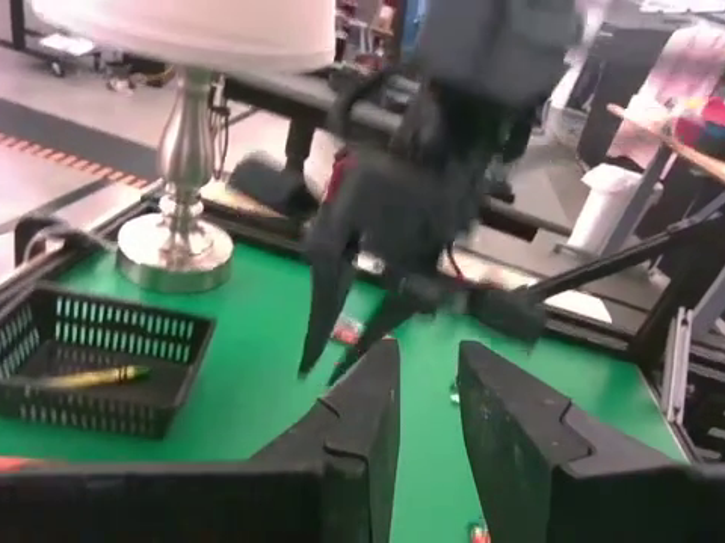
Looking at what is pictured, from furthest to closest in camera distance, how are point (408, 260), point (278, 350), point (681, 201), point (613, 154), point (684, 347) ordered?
point (613, 154)
point (681, 201)
point (684, 347)
point (278, 350)
point (408, 260)

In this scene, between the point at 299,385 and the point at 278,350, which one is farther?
the point at 278,350

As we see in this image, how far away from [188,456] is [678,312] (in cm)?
62.0

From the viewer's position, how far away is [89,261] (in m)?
0.562

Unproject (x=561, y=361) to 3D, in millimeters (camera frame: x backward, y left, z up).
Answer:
(-641, -266, -120)

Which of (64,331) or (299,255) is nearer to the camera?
(64,331)

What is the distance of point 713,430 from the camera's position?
70.6 centimetres

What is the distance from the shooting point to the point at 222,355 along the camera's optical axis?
1.612 ft

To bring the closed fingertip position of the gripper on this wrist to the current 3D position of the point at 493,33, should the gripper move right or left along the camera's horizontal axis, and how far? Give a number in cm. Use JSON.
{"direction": "right", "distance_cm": 3.7}

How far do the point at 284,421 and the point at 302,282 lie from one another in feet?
0.773

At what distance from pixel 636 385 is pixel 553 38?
0.585 metres

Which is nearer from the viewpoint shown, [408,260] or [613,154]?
[408,260]

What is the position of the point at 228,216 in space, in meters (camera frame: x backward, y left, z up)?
(-0.722, 0.194, 0.080)

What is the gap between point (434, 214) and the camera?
22.9cm

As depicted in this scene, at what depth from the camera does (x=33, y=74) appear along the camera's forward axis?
3702 millimetres

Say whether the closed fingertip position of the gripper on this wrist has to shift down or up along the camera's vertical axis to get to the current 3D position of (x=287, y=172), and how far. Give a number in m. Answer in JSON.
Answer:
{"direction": "up", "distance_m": 0.078}

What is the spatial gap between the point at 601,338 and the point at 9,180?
268.5cm

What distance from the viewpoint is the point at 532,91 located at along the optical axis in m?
0.208

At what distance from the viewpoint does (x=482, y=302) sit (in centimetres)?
25.3

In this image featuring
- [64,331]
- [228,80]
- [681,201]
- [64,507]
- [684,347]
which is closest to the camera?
[64,507]

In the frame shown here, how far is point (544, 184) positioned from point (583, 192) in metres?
3.077

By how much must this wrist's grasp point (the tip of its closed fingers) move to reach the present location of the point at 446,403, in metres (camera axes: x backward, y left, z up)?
(-0.404, -0.073, -0.120)

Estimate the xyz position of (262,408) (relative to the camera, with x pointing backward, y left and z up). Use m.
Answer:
(-0.446, 0.091, -0.124)

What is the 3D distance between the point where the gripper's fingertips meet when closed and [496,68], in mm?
143

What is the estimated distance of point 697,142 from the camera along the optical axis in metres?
2.247

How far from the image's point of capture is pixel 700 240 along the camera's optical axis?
0.589 meters

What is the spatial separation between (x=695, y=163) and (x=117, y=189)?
110.60 inches
